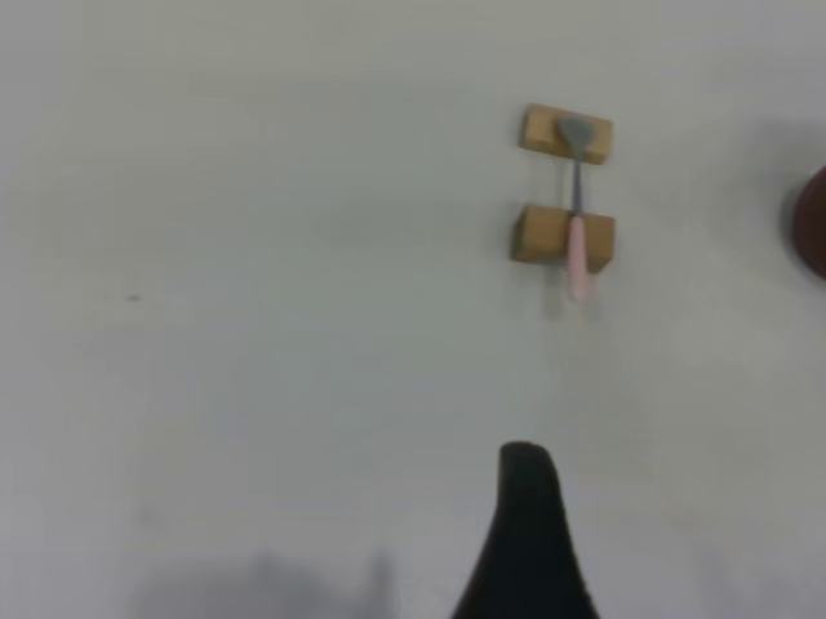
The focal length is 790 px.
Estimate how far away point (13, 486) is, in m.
0.454
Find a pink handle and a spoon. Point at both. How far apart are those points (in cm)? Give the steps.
Pink handle: at (577, 257), depth ~ 50.3 cm
Spoon: at (577, 132), depth ~ 56.6 cm
Gap across the image ~ 9.5 cm
Depth gap = 56.6 - 50.3 = 6.3 cm
Straight-line distance = sqrt(gap across the image**2 + depth gap**2) = sqrt(9.5**2 + 6.3**2) = 11.4 cm
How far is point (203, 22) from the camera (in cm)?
57.9
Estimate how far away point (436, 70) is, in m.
0.589
